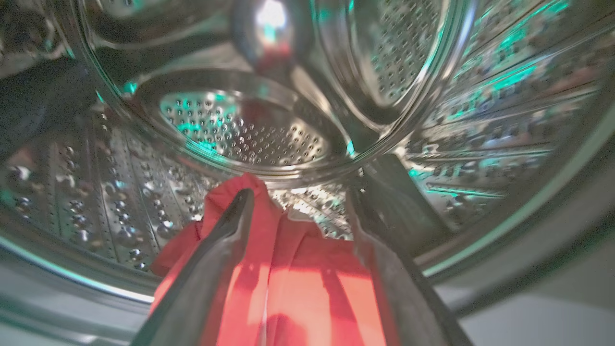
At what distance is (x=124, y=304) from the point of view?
0.480 feet

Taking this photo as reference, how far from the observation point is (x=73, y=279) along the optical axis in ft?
0.439

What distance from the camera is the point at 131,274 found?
16.7 centimetres

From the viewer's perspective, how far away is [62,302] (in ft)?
0.397

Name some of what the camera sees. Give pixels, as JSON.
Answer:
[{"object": "steel drum", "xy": [239, 129]}]

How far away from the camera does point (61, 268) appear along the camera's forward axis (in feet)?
0.433

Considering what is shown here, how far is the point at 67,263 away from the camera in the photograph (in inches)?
5.46

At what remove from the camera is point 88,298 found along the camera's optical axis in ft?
0.438

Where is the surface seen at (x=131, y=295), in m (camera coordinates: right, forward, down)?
(-0.118, 0.153, 0.087)

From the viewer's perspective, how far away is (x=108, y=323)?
0.132 metres
